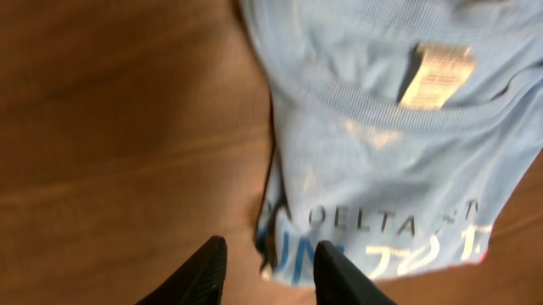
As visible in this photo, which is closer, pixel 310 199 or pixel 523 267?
pixel 310 199

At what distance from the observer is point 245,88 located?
0.166m

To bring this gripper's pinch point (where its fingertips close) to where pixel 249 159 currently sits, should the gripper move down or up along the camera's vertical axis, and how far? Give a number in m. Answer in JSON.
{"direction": "up", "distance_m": 0.029}

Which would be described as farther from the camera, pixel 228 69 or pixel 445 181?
pixel 445 181

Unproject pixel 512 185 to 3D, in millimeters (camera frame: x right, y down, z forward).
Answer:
(188, 25, 214)

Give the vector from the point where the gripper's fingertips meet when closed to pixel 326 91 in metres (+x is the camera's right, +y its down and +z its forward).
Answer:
(0.031, -0.069, 0.059)

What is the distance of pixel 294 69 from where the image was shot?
0.491 feet

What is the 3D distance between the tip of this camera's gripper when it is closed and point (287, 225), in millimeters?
92

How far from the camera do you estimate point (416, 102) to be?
15.7 centimetres

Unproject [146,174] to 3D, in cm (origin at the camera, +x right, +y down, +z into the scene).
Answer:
(-8.1, 1.3, 17.6)

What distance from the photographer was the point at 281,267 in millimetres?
179

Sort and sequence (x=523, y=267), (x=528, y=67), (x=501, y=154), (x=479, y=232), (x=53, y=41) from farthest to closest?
(x=523, y=267) → (x=479, y=232) → (x=501, y=154) → (x=528, y=67) → (x=53, y=41)

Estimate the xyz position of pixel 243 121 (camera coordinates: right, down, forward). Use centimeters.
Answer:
(-1.9, -2.0, 17.5)

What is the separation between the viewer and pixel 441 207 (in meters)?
0.185

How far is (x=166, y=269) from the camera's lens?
8.37 inches

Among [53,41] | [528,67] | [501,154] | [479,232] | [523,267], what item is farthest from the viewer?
[523,267]

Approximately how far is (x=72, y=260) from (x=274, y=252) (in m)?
0.143

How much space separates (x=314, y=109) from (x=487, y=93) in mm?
109

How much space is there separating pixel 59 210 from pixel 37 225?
0.060ft

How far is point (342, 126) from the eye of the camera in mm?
162

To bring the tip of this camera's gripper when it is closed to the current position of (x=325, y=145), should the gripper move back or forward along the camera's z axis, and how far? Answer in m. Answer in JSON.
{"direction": "forward", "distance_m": 0.071}

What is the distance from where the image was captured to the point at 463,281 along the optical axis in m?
0.308

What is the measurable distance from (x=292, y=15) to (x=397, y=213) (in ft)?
0.455

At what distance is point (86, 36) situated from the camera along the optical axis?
0.139 m

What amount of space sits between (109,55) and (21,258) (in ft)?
0.502

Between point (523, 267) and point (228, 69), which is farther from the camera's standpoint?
point (523, 267)

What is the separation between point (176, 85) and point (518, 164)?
0.253 metres
